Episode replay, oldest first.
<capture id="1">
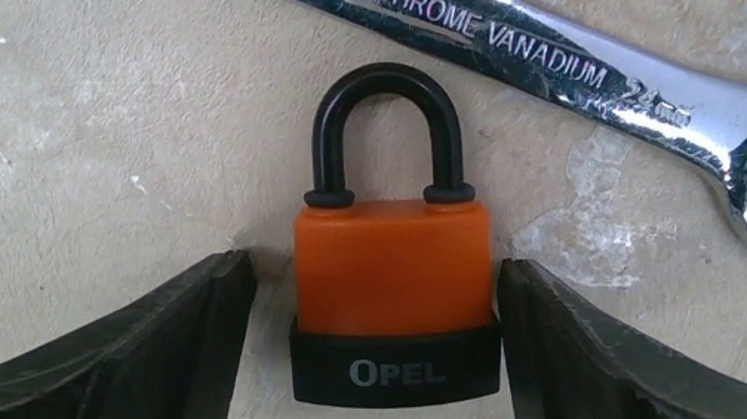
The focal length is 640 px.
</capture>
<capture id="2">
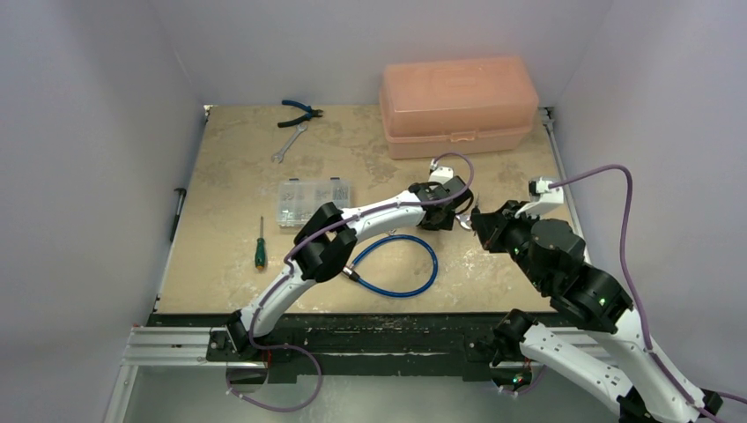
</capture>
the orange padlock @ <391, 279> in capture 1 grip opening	0.041m
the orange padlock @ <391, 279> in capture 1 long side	0.072m
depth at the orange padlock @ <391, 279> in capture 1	0.131m
